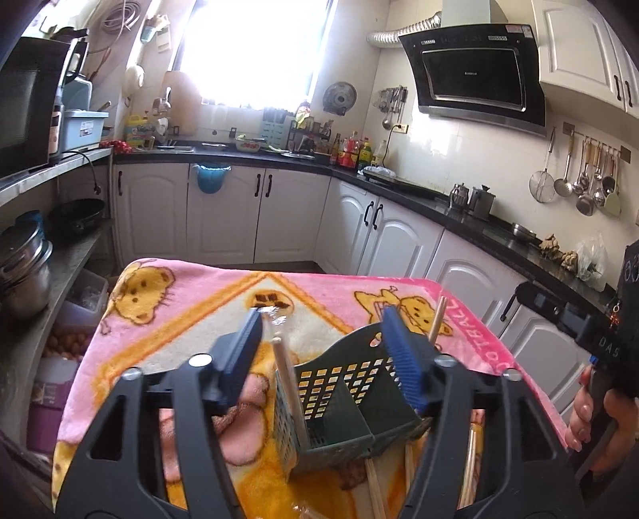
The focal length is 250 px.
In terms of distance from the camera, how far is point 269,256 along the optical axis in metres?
1.523

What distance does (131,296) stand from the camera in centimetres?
35.1

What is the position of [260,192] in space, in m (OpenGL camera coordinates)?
(-0.320, 0.337, -1.286)

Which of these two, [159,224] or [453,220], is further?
[159,224]

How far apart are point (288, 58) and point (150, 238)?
1.655 metres

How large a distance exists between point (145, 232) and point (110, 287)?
0.419 meters

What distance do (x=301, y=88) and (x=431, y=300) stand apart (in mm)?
1853

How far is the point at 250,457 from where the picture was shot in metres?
0.186

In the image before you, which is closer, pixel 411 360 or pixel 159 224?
pixel 411 360

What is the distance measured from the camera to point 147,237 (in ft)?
3.553

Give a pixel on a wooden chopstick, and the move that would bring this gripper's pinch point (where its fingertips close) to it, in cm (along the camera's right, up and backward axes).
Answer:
(436, 321), offset (12.5, -3.7, -10.4)

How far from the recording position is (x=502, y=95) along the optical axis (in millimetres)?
786

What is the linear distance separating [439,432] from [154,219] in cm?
136.6

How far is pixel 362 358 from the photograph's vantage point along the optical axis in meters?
0.207

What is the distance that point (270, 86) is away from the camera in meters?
1.538

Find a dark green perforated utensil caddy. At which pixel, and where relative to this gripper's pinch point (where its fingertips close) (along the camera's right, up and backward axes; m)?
(344, 407), offset (0.023, -0.106, -0.063)

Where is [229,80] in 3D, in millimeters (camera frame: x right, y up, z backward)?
(-652, 1272, -1382)

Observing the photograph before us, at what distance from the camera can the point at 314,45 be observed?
1501 millimetres

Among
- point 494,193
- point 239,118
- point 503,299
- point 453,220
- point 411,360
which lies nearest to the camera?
point 411,360

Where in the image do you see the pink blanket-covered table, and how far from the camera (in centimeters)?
(192, 296), 40.5 centimeters
